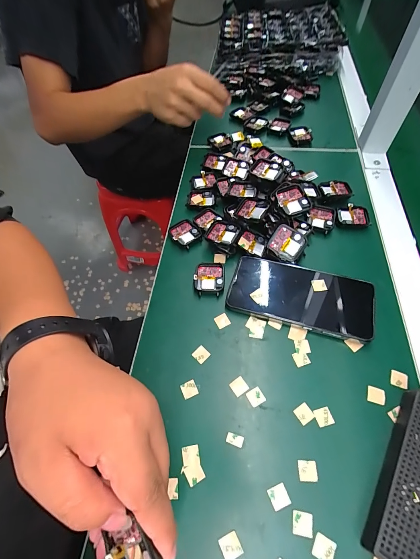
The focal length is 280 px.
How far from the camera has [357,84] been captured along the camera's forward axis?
59.7cm

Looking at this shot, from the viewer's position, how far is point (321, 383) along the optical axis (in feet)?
0.942

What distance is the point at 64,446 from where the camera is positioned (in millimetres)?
153

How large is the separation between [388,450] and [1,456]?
1.026ft

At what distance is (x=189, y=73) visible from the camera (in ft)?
1.347

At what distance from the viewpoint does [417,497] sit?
224 millimetres

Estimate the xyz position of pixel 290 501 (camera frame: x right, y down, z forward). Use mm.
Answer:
(69, 189, 237)

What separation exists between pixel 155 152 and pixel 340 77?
46.3 cm

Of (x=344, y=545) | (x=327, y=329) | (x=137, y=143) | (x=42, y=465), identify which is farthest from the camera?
(x=137, y=143)

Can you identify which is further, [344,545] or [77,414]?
[344,545]

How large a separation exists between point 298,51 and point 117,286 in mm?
998

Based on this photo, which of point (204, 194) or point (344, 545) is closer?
point (344, 545)

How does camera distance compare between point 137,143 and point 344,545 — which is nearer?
point 344,545

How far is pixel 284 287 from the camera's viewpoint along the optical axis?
33.7cm

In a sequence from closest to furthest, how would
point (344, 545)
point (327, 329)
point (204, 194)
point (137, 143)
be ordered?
point (344, 545)
point (327, 329)
point (204, 194)
point (137, 143)

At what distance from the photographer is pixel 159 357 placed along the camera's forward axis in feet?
1.016

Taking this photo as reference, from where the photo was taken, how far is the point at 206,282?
1.153 feet

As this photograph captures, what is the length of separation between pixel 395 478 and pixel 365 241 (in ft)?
0.888

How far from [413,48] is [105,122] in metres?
0.514

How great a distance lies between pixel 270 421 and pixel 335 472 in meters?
0.067

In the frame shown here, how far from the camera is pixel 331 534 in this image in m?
0.225

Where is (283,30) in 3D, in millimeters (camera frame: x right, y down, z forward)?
(175, -597, 667)

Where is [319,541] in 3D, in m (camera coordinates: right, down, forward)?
(0.088, 0.211, 0.223)
